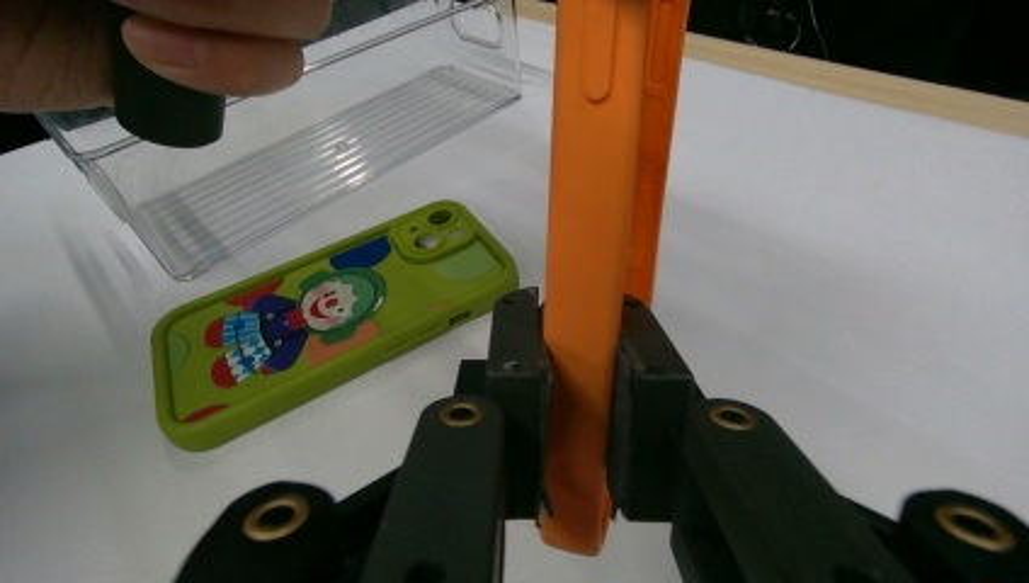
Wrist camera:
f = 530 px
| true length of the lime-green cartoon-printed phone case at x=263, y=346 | 15.0 centimeters |
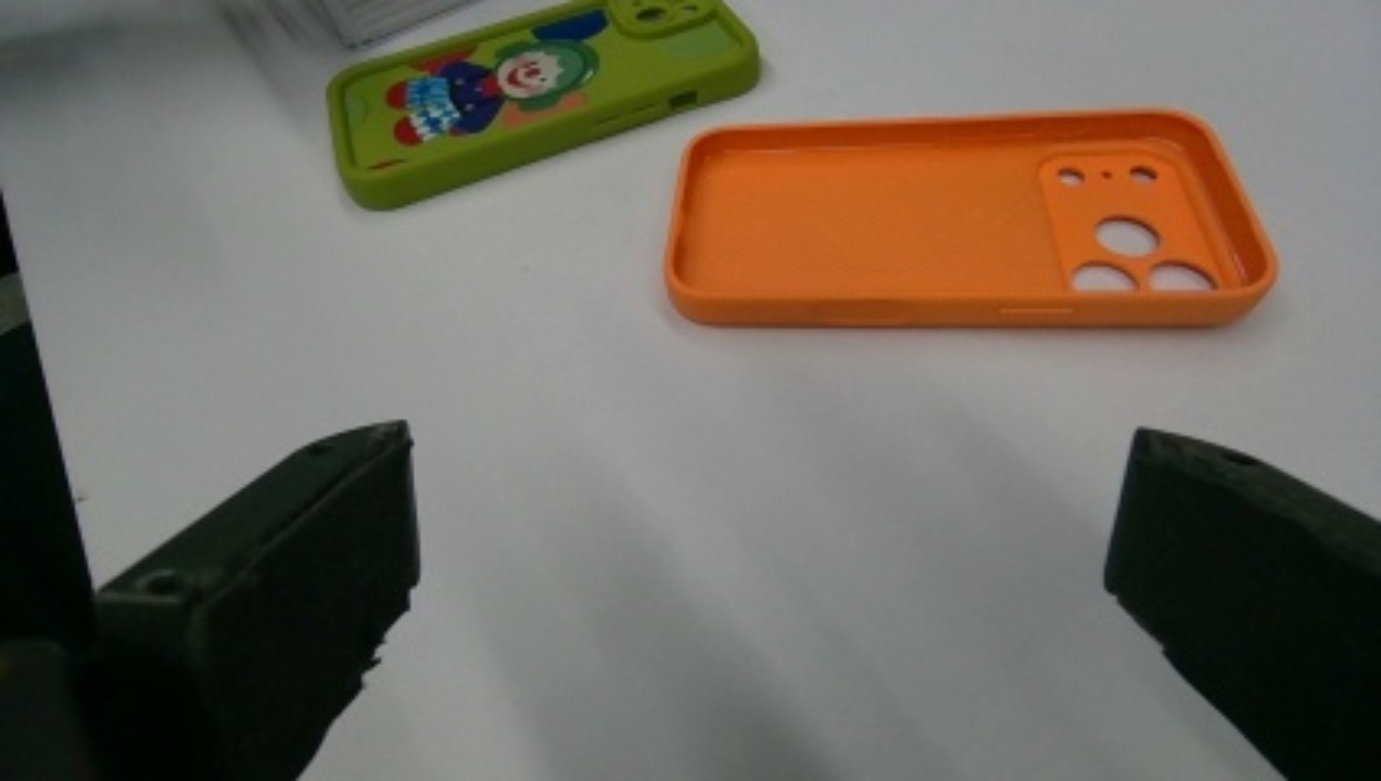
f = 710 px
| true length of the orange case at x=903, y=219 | 15.7 centimeters |
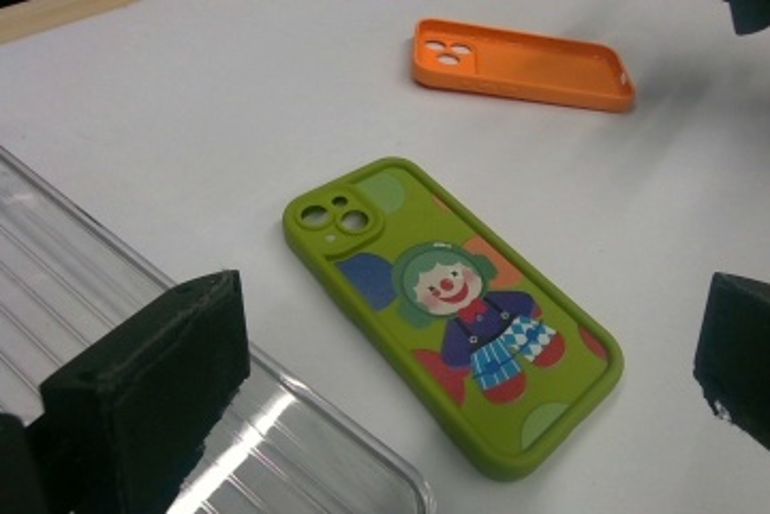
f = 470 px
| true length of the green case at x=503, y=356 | 15.0 centimeters |
